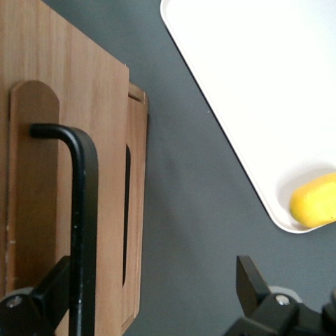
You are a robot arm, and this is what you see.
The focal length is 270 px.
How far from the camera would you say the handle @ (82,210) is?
119 mm

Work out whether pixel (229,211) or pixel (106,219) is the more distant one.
pixel (229,211)

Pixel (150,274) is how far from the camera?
419 mm

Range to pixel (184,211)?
398 mm

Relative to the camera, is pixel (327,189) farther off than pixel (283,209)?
nope

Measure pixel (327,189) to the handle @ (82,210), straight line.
281 mm

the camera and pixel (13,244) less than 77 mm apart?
nope

